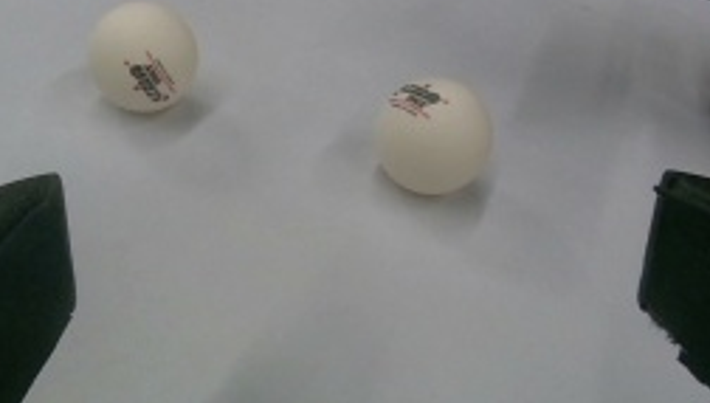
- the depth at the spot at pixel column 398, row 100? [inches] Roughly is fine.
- ~8 in
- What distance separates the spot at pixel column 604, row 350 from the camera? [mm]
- ~190 mm
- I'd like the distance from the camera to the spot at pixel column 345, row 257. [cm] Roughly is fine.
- ~19 cm
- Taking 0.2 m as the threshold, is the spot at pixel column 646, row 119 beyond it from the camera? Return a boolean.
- true
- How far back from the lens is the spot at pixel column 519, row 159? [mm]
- ~251 mm
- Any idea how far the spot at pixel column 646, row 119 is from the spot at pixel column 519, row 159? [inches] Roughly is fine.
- ~3 in
